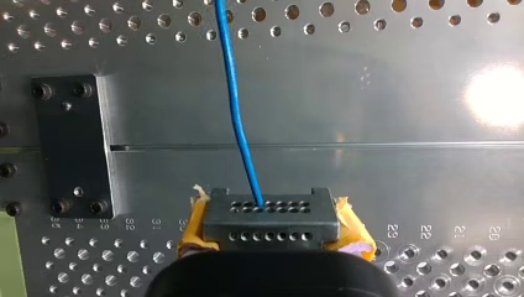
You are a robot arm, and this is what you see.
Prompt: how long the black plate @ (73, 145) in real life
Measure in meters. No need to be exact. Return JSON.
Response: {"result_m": 0.10}

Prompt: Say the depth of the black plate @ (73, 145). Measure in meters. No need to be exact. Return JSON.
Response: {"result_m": 0.26}

